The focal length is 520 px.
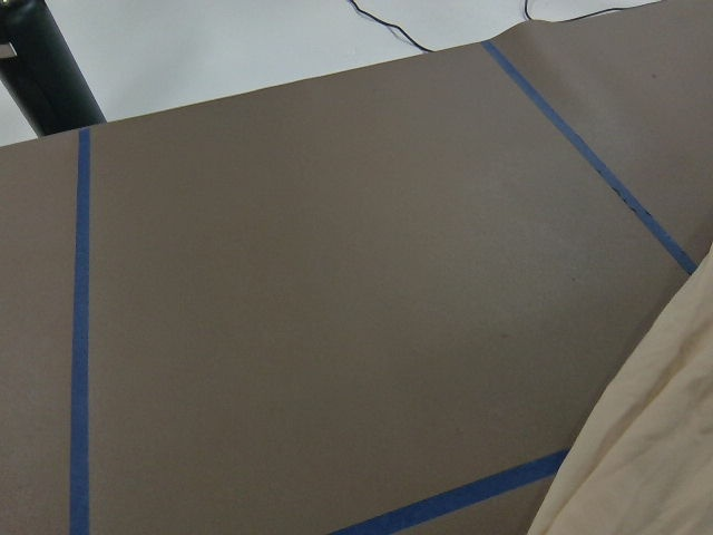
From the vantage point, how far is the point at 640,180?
15.98 inches

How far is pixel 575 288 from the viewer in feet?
1.15

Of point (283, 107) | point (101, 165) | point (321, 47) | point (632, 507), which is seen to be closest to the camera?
point (632, 507)

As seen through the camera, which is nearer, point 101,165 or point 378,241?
point 378,241

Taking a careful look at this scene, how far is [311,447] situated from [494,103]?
1.129 feet

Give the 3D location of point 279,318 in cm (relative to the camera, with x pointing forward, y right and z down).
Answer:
(34.5, -5.2, 3.2)

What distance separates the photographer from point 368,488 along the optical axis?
0.28m

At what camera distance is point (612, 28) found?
1.772ft

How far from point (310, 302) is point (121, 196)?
19.2cm

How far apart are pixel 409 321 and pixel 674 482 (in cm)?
16.7

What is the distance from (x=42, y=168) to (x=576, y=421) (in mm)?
458

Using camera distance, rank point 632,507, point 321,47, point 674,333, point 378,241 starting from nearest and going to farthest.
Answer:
point 632,507 < point 674,333 < point 378,241 < point 321,47

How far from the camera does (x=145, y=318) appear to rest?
35.0cm

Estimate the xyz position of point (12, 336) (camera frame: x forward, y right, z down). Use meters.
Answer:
(0.345, -0.230, 0.044)

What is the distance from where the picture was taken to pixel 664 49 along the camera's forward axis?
51.2cm

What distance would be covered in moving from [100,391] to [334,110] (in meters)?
0.30

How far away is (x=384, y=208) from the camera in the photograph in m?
0.40

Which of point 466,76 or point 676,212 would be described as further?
point 466,76

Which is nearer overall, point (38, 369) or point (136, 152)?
point (38, 369)

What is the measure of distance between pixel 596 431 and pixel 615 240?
151 millimetres

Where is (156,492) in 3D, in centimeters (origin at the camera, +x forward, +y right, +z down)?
(28.1, -10.9, 12.0)

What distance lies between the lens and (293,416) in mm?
304

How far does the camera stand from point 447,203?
0.40 metres
